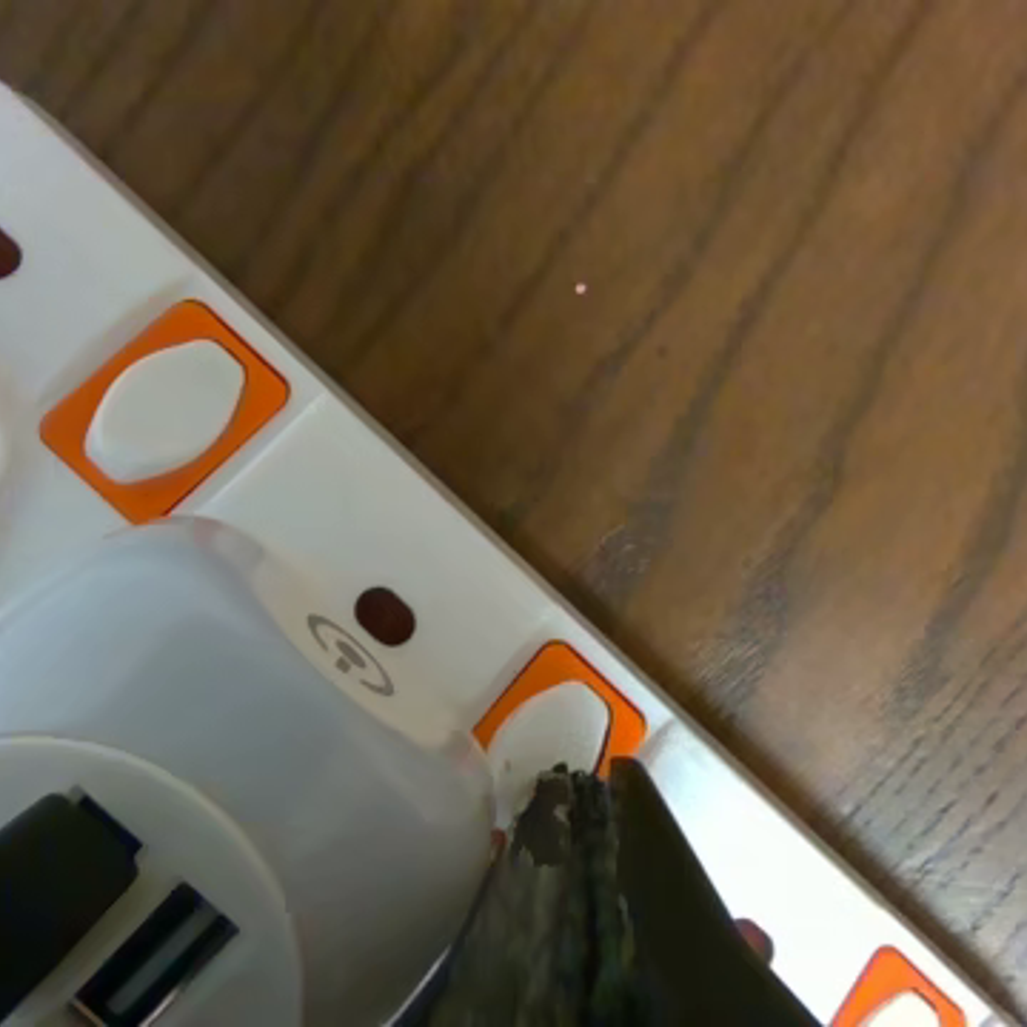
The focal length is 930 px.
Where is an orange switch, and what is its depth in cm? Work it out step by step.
Pixel: (149, 426)
Opposite edges: (89, 480), (244, 340)
Size in pixels = sqrt((244 - 89)**2 + (480 - 340)**2) = 209 px
True size ~ 2.2 cm
Depth = focal length * true size / size in pixels = 930 * 2.2 / 209 = 9.8 cm
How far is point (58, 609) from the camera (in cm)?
6.9
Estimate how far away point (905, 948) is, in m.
0.110
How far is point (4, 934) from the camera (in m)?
0.052
